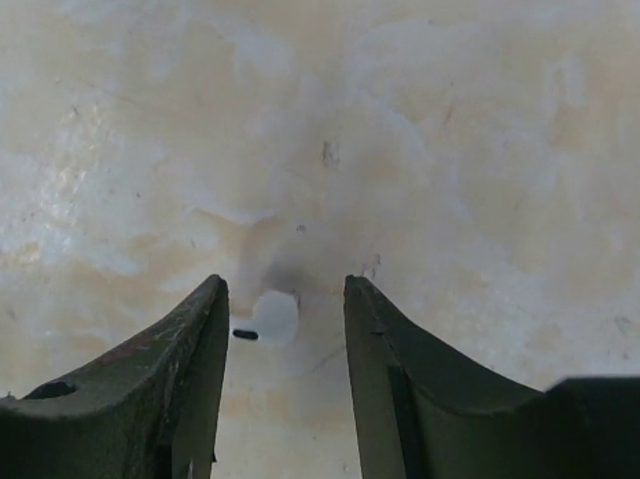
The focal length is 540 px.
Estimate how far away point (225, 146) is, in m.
0.167
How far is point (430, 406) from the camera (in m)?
0.062
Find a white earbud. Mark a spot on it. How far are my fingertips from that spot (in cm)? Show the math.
Where the fingertips would meet: at (289, 286), depth ≈ 14.9 cm
White earbud: at (272, 320), depth ≈ 17.0 cm
Forward = object depth - fingertip depth = 17.0 - 14.9 = 2.1 cm
Right of the fingertips ≈ -0.6 cm
Down from the fingertips ≈ 1.4 cm
Total distance = √(forward² + right² + down²) = √(2.1² + (-0.6)² + 1.4²) = 2.6 cm
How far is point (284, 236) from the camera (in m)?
0.168
